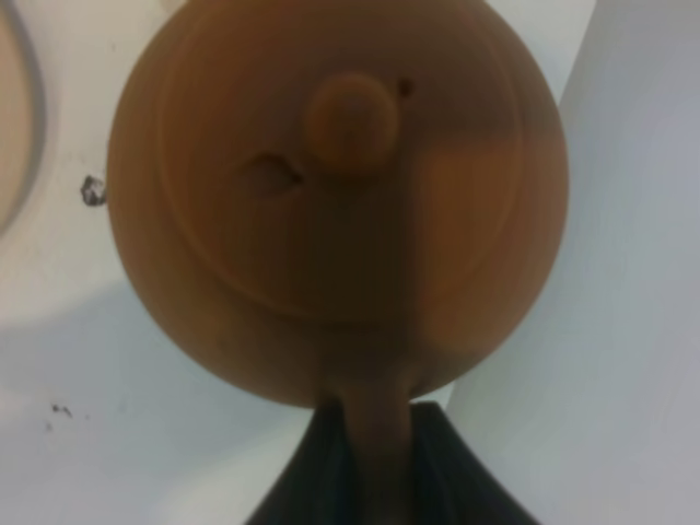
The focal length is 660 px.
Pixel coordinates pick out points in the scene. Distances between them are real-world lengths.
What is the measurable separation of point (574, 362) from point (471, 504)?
0.957 feet

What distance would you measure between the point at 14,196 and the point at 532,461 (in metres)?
0.307

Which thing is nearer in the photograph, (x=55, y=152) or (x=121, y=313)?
(x=55, y=152)

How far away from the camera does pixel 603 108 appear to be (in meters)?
0.307

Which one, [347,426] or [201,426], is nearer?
[347,426]

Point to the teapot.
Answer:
(340,197)

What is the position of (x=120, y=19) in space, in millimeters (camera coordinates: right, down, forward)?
(-61, -65, 178)

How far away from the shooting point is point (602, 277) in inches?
13.40

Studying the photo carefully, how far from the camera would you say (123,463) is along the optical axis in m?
0.238

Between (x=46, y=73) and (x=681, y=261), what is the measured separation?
0.299m

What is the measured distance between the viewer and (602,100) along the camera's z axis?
0.304 m

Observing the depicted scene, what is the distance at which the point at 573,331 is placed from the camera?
35.1 centimetres

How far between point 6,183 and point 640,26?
262 mm

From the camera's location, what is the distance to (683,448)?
385 millimetres

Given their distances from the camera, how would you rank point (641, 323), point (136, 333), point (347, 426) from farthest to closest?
point (641, 323) → point (136, 333) → point (347, 426)

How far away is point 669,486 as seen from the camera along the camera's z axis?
15.50 inches

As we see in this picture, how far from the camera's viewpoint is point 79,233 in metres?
0.196

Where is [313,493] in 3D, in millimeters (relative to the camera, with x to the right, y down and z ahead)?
(-5, 30, 87)
